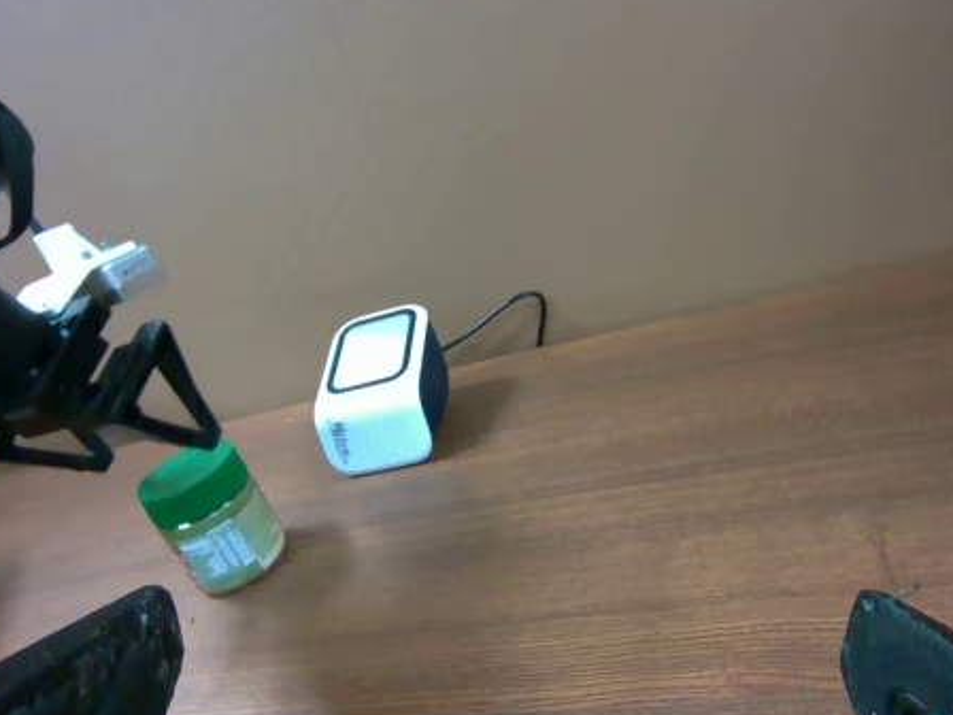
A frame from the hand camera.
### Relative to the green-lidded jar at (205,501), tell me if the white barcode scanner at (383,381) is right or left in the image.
Right.

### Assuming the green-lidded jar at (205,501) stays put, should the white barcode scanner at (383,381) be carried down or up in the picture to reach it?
Down.

